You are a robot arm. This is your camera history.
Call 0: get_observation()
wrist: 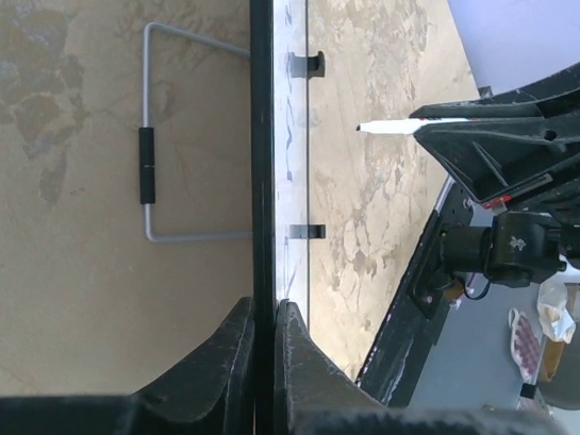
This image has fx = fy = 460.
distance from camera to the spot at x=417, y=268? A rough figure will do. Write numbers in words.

Fifty-nine centimetres.

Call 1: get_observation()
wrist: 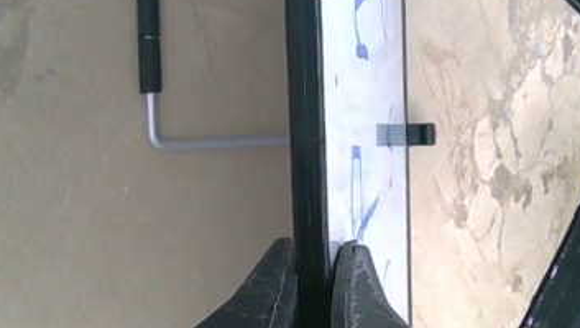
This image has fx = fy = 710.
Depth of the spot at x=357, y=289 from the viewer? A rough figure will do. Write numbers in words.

Eleven centimetres.

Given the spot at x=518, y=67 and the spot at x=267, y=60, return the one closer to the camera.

The spot at x=267, y=60.

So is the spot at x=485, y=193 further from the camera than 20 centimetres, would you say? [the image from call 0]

Yes.

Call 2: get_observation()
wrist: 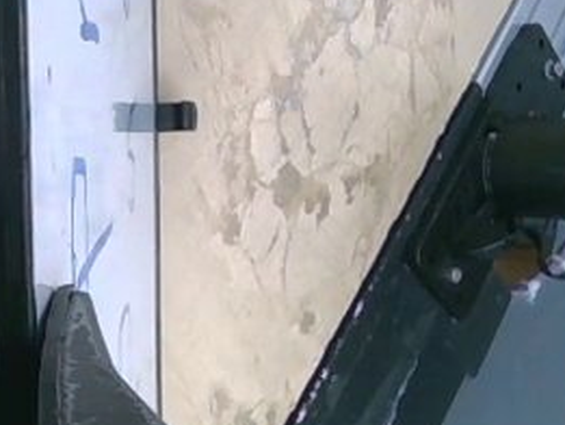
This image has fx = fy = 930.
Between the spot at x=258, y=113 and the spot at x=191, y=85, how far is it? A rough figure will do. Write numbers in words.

Five centimetres.

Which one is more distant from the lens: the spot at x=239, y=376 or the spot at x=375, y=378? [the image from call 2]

The spot at x=375, y=378.

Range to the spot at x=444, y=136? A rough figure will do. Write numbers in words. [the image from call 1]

Forty-five centimetres.

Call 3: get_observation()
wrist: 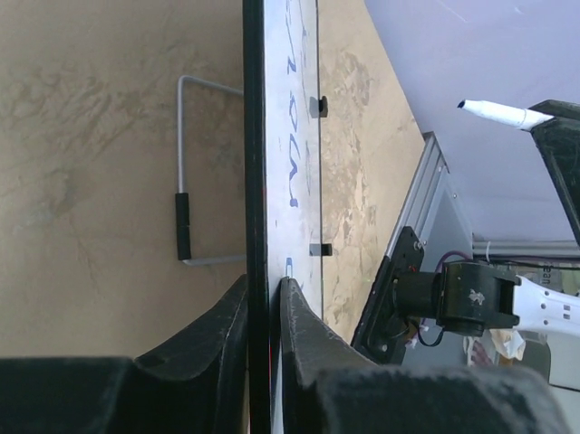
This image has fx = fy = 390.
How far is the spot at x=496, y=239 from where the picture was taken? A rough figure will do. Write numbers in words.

Eighty-one centimetres.

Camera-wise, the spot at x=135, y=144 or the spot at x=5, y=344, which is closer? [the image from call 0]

The spot at x=5, y=344.

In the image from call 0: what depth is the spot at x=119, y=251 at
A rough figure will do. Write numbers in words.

Thirty-one centimetres.

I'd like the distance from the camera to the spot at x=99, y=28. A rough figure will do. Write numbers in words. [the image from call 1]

Thirty-three centimetres.

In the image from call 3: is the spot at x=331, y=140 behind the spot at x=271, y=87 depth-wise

Yes.

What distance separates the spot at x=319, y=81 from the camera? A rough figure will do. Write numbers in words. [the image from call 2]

Fifty-two centimetres.

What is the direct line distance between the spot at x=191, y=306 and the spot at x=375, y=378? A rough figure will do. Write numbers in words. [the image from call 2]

Fifteen centimetres.

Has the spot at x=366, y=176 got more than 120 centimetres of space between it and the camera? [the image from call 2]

No.

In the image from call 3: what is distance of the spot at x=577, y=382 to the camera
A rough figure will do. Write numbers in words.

Two hundred fifteen centimetres.

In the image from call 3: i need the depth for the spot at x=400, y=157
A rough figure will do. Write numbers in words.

Sixty centimetres.

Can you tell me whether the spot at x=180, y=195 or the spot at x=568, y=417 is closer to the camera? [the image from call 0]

The spot at x=180, y=195.

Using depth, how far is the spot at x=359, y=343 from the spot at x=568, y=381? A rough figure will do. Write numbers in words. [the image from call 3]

Two hundred thirty-seven centimetres.

